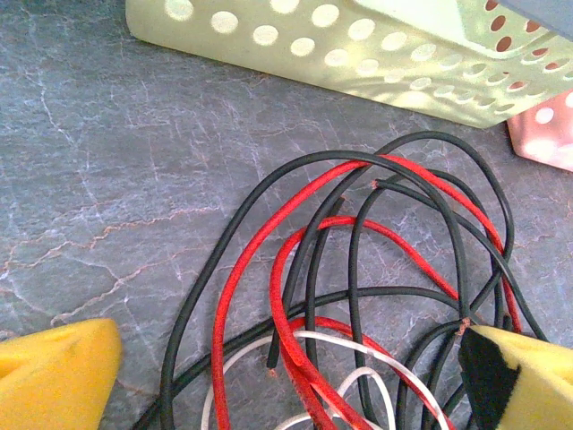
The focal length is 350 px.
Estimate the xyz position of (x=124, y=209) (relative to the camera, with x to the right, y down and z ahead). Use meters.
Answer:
(-0.049, -0.002, 0.108)

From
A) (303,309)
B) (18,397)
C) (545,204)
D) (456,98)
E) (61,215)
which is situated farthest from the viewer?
(545,204)

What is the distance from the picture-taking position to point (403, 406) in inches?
4.97

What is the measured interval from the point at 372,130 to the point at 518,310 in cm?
11.5

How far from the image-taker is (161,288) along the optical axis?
0.107 m

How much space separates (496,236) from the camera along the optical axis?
157mm

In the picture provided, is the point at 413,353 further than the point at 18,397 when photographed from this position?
Yes

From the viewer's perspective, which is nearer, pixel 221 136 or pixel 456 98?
pixel 221 136

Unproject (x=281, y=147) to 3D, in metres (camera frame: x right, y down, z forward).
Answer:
(0.000, -0.027, 0.140)

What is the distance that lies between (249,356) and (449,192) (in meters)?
0.104

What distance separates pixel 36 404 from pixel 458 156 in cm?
19.9

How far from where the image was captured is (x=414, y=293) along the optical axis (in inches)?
5.46

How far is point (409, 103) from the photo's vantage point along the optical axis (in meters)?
0.169

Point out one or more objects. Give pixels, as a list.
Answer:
- white cable (313, 334)
- black cable (304, 161)
- red cable (260, 236)

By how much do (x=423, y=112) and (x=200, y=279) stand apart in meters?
0.139

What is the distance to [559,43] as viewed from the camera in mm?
128

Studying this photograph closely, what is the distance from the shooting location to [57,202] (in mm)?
101

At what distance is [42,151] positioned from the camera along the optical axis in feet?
0.338
